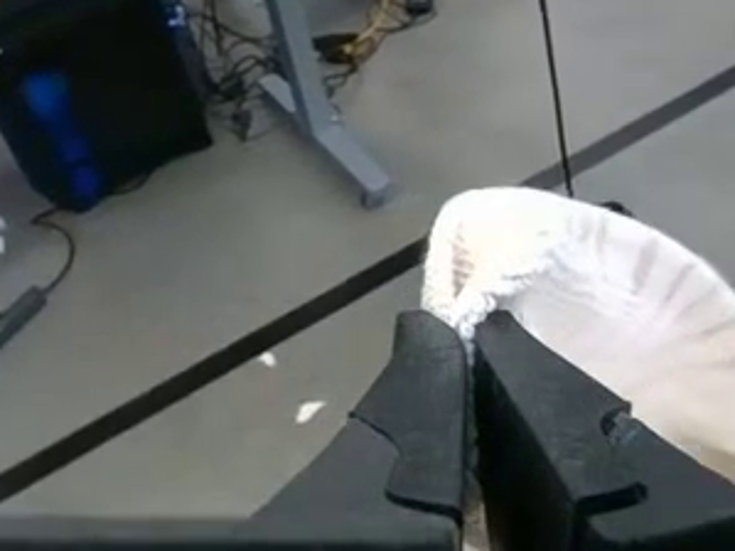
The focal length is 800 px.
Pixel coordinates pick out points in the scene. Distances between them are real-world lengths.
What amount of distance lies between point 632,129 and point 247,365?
43.35 inches

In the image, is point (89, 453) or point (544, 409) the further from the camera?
point (89, 453)

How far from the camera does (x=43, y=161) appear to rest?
6.751 ft

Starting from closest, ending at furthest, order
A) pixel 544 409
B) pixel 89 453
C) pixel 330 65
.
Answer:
1. pixel 544 409
2. pixel 89 453
3. pixel 330 65

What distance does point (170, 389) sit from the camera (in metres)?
1.62

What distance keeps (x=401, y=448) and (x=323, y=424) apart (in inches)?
56.95

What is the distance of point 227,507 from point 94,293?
0.72 m

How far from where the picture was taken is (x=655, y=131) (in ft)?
6.30

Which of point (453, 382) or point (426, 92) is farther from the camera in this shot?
point (426, 92)

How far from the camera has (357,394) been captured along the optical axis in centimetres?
152.3

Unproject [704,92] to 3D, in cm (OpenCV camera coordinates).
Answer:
(86.9, -47.2, 199.7)

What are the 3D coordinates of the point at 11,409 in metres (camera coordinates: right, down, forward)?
(-0.730, 0.273, 1.670)

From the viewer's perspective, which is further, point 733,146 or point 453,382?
point 733,146

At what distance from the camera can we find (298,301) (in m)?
1.74

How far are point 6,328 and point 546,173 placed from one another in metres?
1.30

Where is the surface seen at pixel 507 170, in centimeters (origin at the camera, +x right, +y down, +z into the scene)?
(34.3, -25.6, 192.3)

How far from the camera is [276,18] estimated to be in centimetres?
191.4

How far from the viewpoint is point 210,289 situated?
5.964 feet

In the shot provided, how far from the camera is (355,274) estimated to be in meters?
1.76

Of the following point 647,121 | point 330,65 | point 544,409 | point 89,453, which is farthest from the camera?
point 330,65

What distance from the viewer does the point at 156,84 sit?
6.902 feet

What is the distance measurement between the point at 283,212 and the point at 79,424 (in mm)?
683

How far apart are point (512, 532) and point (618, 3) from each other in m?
2.60
